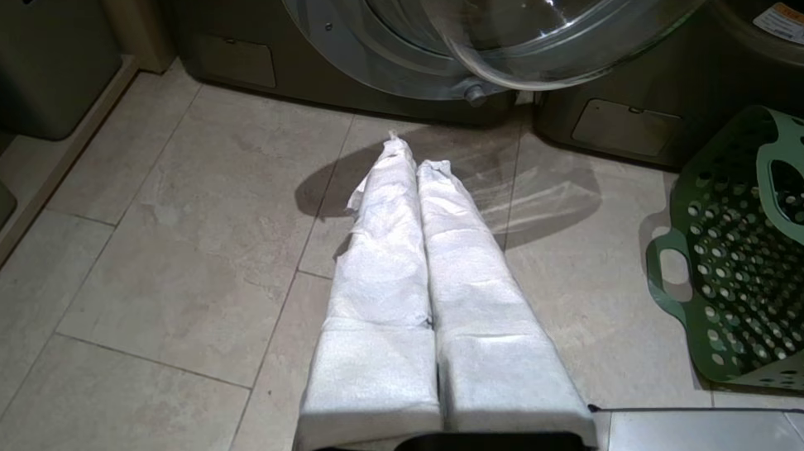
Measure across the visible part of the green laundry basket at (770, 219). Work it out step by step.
Physical size ≈ 41.2 cm
Opposite edges: (770, 110), (770, 386)
Apparent size = 386 - 110 = 276 px
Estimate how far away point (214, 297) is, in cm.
94.9
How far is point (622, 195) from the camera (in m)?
1.06
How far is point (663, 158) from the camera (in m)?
1.05
